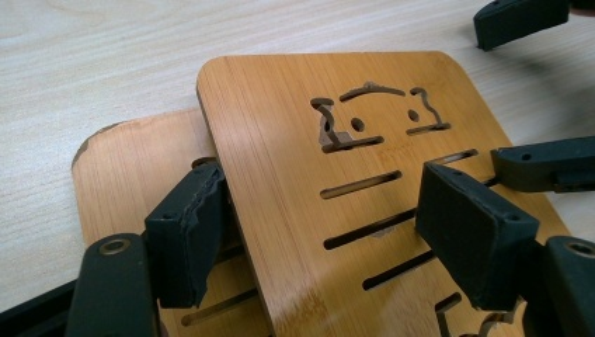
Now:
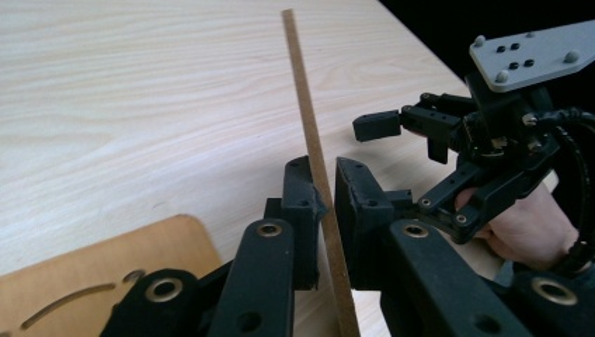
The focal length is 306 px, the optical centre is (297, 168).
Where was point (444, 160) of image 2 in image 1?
out of view
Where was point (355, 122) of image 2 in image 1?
moved
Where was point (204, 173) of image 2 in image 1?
[390, 31]
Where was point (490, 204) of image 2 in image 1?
moved
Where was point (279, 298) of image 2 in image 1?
on the gripper
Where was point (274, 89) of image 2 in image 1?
out of view
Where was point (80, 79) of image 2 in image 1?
out of view
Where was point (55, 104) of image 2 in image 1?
out of view
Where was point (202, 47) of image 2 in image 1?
out of view
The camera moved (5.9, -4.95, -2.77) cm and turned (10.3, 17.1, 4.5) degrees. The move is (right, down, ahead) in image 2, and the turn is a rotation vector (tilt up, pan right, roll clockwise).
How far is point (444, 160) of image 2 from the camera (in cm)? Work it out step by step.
In image 1: out of view, so can't triangulate
Depth by eye: about 26.7 cm
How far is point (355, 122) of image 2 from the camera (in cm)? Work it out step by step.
In image 1: it moved, so can't triangulate
Depth by eye: about 27.0 cm
